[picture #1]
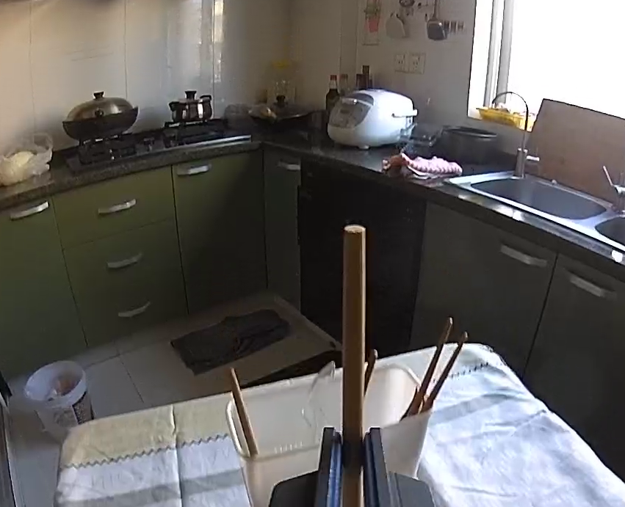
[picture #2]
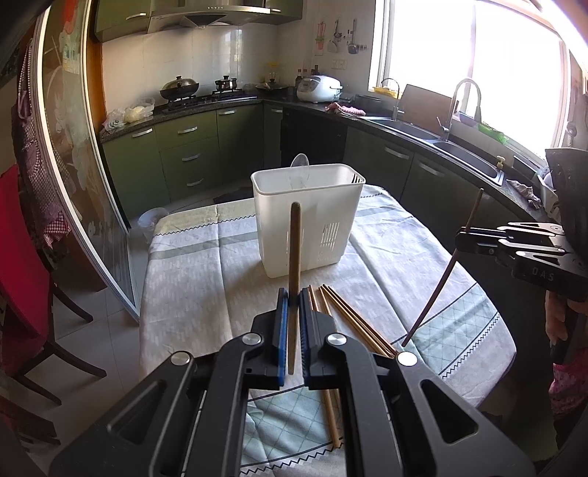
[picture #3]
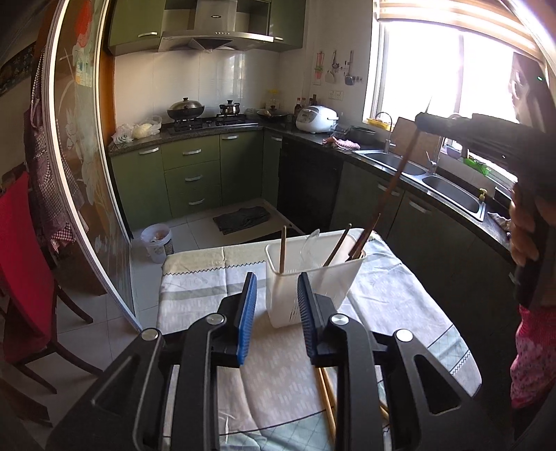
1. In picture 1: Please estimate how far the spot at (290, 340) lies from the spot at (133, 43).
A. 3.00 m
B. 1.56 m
B.
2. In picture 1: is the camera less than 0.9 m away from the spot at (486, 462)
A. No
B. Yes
B.
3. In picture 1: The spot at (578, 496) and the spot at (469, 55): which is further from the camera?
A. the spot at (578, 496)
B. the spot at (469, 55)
B.
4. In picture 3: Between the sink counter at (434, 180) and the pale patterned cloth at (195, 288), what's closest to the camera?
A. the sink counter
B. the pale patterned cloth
B.
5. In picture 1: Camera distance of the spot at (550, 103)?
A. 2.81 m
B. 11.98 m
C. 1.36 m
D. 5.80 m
C.
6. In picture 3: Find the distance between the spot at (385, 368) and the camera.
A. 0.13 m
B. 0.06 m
B.
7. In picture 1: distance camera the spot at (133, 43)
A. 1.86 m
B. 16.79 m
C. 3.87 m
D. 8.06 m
A.
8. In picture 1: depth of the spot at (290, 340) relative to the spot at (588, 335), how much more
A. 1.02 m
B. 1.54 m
A.
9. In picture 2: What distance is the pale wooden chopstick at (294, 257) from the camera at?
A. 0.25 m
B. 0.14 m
B.
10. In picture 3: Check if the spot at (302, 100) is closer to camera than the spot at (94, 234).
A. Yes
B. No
B.
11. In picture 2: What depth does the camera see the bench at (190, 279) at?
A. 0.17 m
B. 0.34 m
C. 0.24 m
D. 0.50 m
B.
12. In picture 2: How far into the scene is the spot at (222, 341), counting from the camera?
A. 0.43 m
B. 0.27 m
B.
